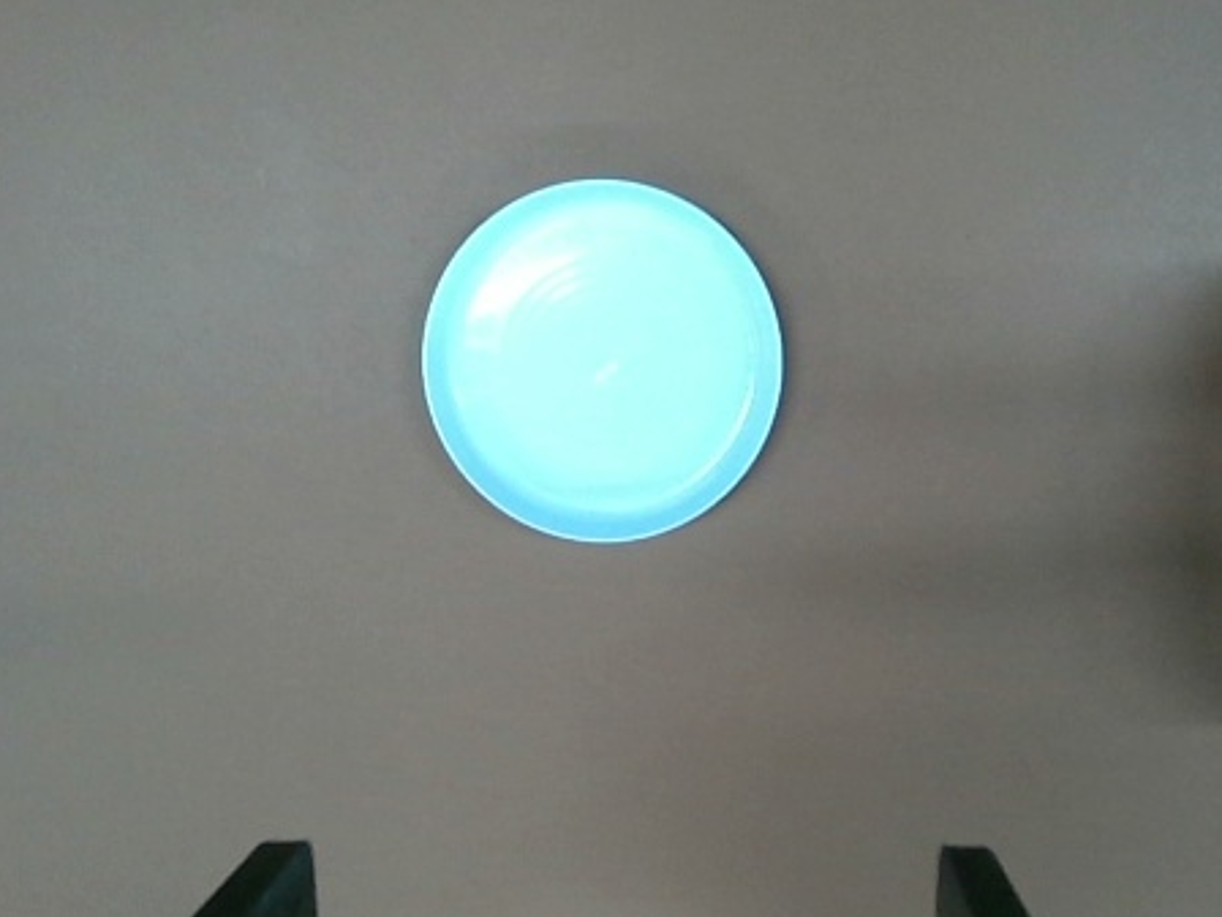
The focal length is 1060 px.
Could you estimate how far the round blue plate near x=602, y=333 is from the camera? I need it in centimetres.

Roughly 55.2 centimetres from the viewpoint.

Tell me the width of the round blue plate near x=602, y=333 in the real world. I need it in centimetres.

It measures about 18.7 centimetres.

